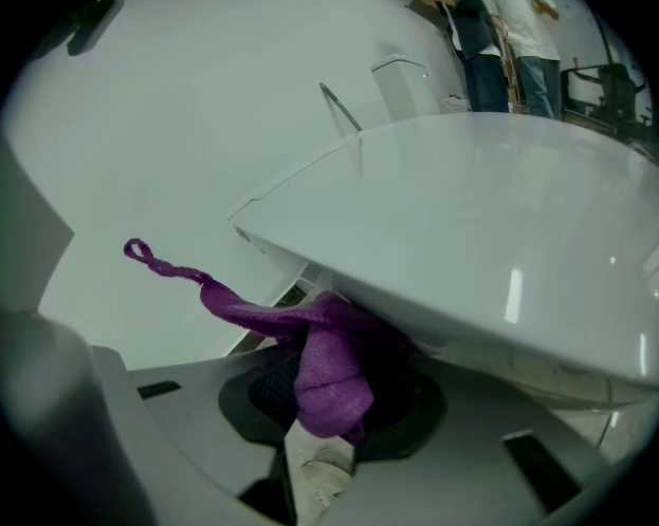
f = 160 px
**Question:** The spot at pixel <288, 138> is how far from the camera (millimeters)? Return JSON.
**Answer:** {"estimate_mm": 539}

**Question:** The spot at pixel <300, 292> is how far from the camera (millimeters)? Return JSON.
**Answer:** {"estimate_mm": 757}

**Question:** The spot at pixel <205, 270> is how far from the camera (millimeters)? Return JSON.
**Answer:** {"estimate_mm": 504}

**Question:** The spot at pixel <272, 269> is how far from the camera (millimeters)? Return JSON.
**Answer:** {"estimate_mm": 654}

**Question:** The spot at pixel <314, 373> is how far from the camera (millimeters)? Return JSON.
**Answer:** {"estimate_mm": 72}

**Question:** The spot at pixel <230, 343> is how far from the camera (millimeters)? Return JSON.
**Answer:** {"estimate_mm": 612}

